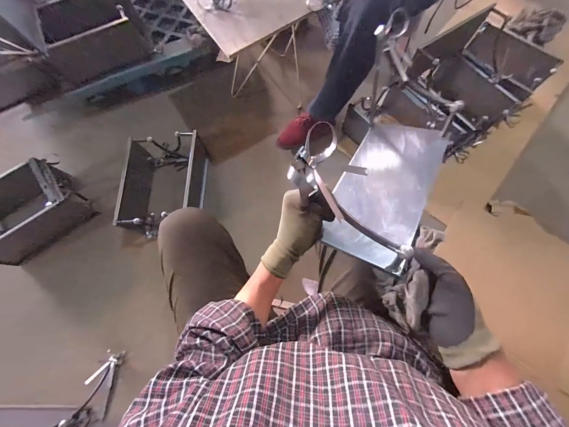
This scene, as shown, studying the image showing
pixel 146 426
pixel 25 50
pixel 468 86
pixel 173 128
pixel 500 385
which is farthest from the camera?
pixel 173 128

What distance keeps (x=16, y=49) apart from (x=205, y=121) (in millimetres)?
707

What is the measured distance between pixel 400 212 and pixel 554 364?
869mm

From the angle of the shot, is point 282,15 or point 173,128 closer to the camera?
point 282,15

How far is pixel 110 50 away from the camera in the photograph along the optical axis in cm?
96.3

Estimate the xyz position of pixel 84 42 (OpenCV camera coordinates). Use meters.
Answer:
(-0.738, -0.633, 0.885)

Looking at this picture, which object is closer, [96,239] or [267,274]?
[267,274]

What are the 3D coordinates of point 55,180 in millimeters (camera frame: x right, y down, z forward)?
(-775, -111, 812)

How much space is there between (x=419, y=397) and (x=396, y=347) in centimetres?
8.5

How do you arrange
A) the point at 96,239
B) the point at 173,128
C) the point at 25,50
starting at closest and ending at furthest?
the point at 25,50 < the point at 96,239 < the point at 173,128

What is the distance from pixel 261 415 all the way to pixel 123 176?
84.4 cm

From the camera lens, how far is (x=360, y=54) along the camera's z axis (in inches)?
30.71

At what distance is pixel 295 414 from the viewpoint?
225 millimetres

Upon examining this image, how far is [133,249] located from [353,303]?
169.8 centimetres

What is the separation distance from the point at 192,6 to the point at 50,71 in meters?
0.602

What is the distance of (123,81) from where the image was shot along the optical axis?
108.5 centimetres

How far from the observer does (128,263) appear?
65.42 inches

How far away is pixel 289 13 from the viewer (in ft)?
2.162

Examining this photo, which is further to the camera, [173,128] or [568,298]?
[173,128]

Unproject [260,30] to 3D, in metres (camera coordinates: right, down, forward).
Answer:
(-0.064, -0.484, 0.635)

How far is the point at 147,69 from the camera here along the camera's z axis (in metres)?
1.106

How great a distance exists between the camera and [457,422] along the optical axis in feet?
0.705

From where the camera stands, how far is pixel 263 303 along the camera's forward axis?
35.1cm
